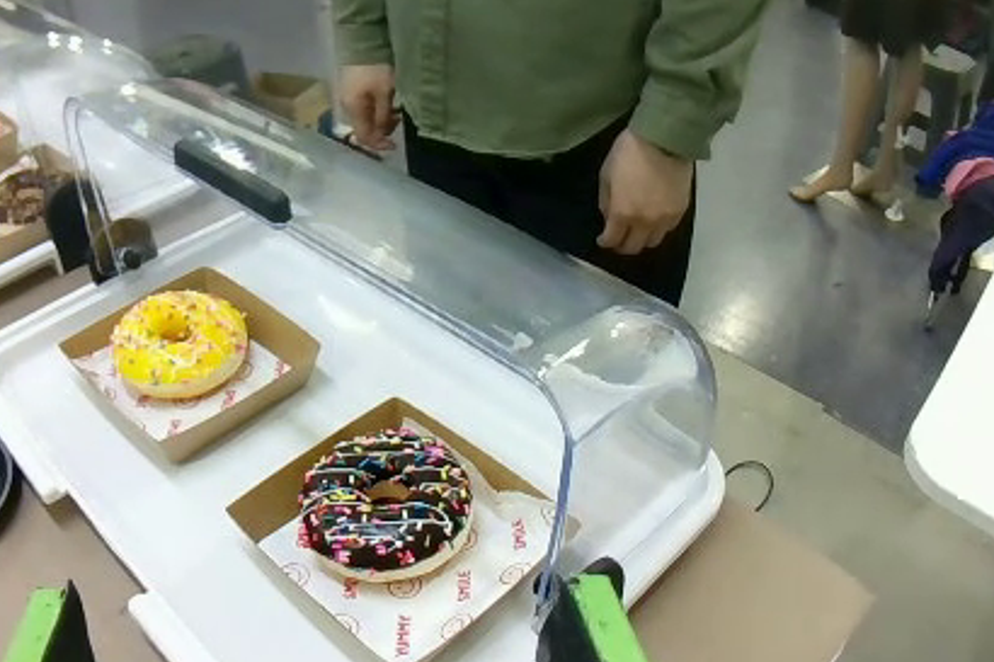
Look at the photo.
Query: I'm curious how wide the donut at column 384, row 500 is.
Result: approx. 90 millimetres
Query: Not the pixel distance, the real one: how far is the donut at column 384, row 500 from the brown cardboard dish at column 270, row 331?
Result: approx. 188 millimetres
Query: Depth reading at the donut at column 384, row 500?
Result: approx. 455 millimetres
Query: Let me know the depth of the brown cardboard dish at column 270, row 331.
Result: approx. 603 millimetres
